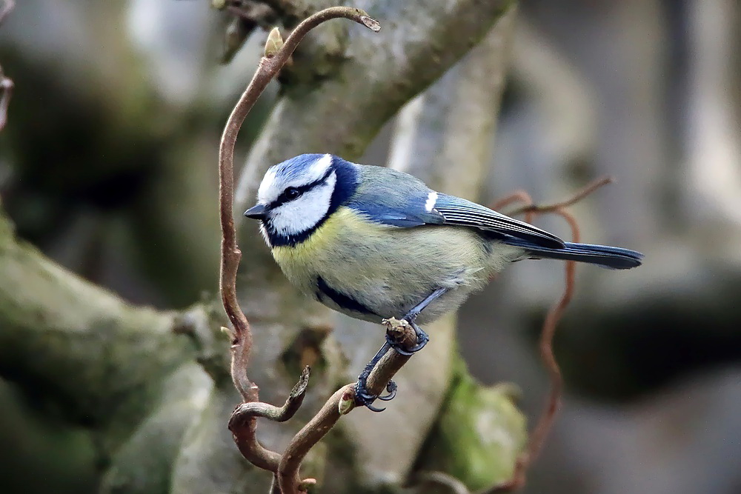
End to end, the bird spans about 11 cm.
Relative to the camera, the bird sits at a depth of 31 cm.
